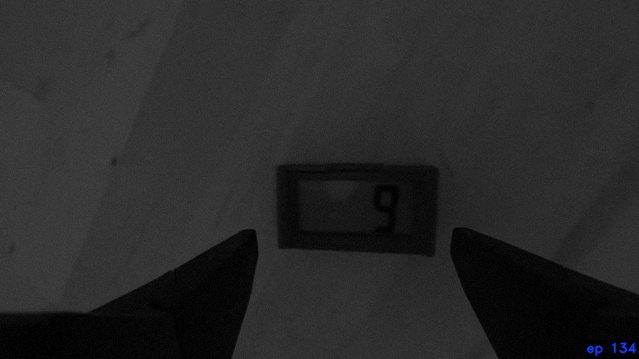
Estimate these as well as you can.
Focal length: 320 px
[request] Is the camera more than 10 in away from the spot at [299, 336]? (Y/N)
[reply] N
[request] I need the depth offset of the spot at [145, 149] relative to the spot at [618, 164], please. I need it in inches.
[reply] 1.3 in
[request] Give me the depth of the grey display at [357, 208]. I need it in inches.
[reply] 5.5 in
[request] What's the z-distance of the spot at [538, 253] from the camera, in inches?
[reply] 5.3 in
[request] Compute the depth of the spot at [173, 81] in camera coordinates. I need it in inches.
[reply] 5.9 in
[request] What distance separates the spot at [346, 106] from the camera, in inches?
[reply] 5.4 in
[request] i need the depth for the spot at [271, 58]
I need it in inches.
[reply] 5.5 in
